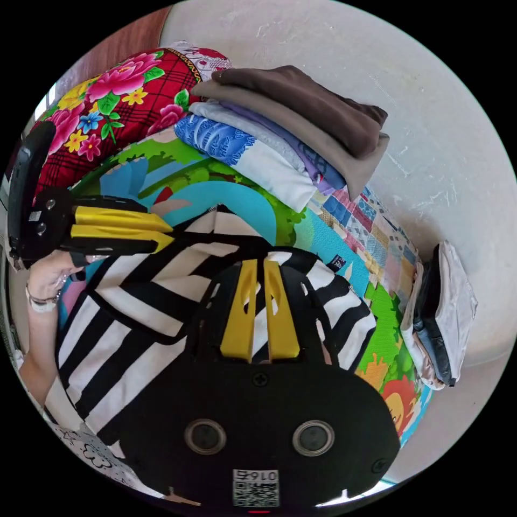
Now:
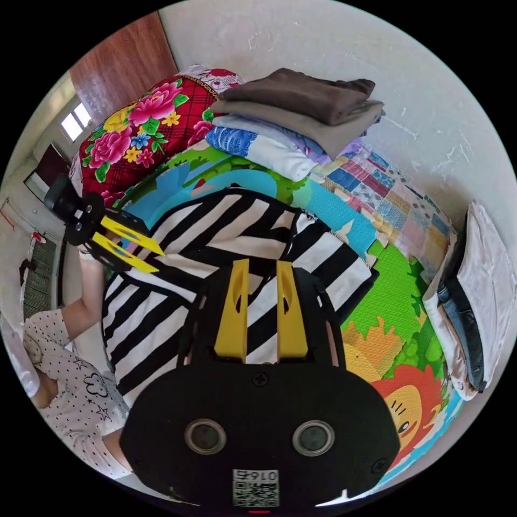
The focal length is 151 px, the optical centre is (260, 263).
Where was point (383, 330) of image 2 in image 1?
[376, 362]
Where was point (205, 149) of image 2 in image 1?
[171, 143]
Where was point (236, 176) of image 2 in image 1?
[218, 191]
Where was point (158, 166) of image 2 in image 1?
[105, 159]
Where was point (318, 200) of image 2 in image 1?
[321, 238]
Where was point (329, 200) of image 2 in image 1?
[331, 238]
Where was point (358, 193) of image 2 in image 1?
[350, 228]
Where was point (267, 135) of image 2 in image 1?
[270, 145]
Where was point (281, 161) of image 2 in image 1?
[287, 186]
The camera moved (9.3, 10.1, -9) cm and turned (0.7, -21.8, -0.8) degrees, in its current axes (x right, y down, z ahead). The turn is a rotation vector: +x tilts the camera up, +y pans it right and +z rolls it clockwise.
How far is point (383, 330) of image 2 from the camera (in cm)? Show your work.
Same point in image 1: (376, 362)
Lens distortion: too large to triangulate
Depth ≈ 20.5 cm
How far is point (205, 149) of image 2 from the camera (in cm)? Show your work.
Same point in image 1: (171, 143)
Lens distortion: too large to triangulate
Depth ≈ 46.1 cm
